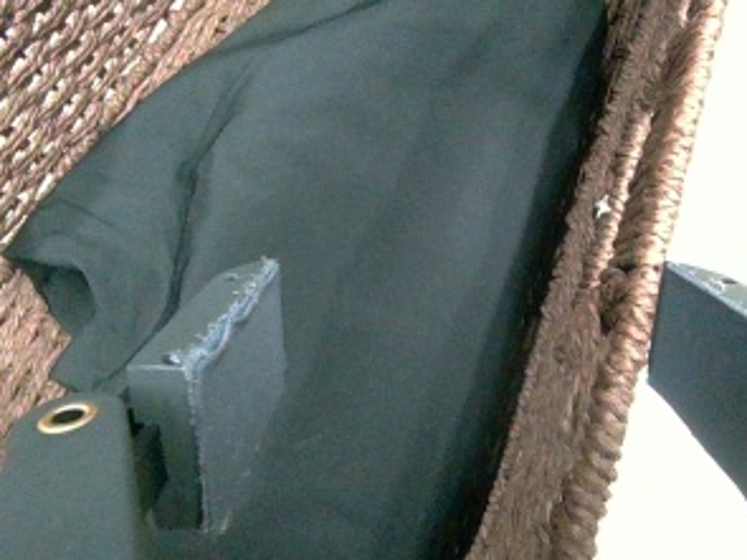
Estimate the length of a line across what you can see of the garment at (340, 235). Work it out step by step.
Actual span ≈ 21.8 cm
Edges: (79, 164), (540, 291)
Span in the image = √((540 - 79)² + (291 - 164)²) = 478 px
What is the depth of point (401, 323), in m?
0.208
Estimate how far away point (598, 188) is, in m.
0.214
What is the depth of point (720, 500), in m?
0.221
